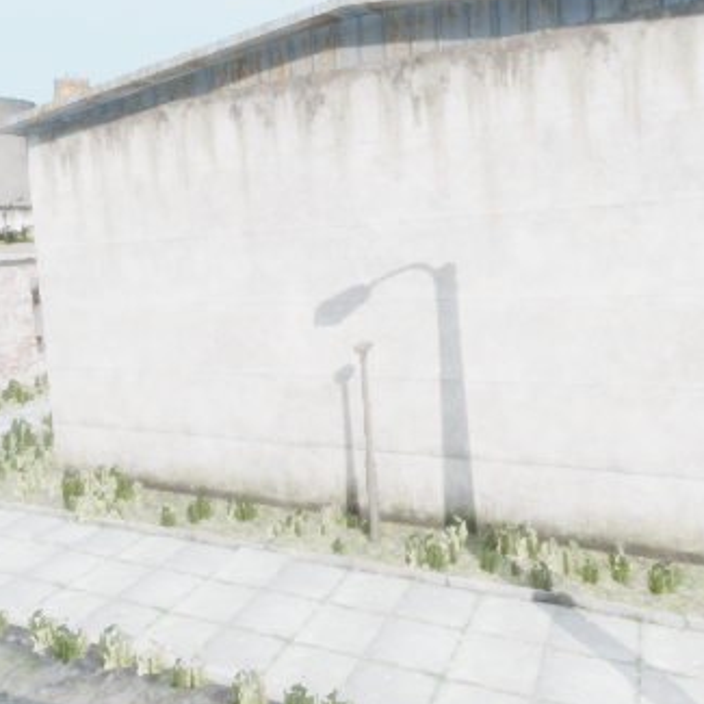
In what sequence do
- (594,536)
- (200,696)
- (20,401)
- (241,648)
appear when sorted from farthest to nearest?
(20,401)
(594,536)
(241,648)
(200,696)

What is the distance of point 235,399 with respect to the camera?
44.8 ft

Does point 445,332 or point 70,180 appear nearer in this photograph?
point 445,332

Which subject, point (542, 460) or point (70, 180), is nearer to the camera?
point (542, 460)

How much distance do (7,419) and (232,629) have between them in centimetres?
1534

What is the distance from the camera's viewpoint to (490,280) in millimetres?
11282

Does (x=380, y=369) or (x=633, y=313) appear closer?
(x=633, y=313)

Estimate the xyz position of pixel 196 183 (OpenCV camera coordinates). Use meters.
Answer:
(-3.08, -3.34, 13.10)

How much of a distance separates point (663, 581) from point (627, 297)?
12.8 feet

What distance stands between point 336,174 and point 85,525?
8.10m

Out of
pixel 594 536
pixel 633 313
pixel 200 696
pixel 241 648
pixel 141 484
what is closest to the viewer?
pixel 200 696

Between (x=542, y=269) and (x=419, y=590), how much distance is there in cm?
511

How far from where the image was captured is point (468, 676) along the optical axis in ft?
28.1

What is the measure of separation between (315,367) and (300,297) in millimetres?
1303

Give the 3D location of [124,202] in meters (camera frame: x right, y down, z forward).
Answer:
(-4.77, -3.15, 13.86)

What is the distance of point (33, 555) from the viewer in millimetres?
11968

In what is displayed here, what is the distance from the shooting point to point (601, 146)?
10.3 m

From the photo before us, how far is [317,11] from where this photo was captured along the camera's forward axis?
1088 cm

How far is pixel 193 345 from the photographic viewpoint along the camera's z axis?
13.8 metres

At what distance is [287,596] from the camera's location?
1045 cm

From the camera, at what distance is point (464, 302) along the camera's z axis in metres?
11.5

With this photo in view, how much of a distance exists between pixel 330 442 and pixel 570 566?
443cm

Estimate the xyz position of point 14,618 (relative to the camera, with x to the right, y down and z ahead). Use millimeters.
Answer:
(-4815, 3723, 9905)
